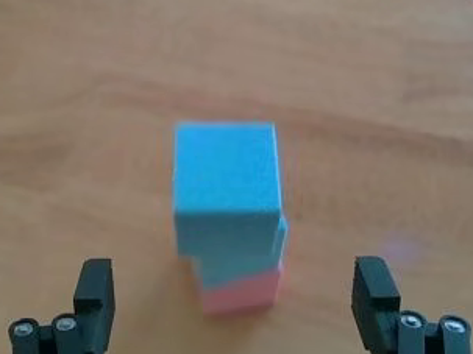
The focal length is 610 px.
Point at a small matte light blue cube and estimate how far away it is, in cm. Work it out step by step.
Location: (225, 183)
Edges: (227, 123), (227, 253)
Size in the image = 253 - 123 = 130 px
Real size: about 4.0 cm
Distance = focal length * real size / size in the image = 610 * 4.0 / 130 = 18.8 cm
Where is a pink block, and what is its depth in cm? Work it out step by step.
Location: (253, 292)
Edges: (201, 306), (278, 283)
Size in the image = sqrt((278 - 201)^2 + (306 - 283)^2) = 80 px
Real size: about 3.1 cm
Distance = focal length * real size / size in the image = 610 * 3.1 / 80 = 23.6 cm
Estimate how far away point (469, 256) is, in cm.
25.3
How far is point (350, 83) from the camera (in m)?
0.311
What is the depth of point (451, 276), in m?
0.248
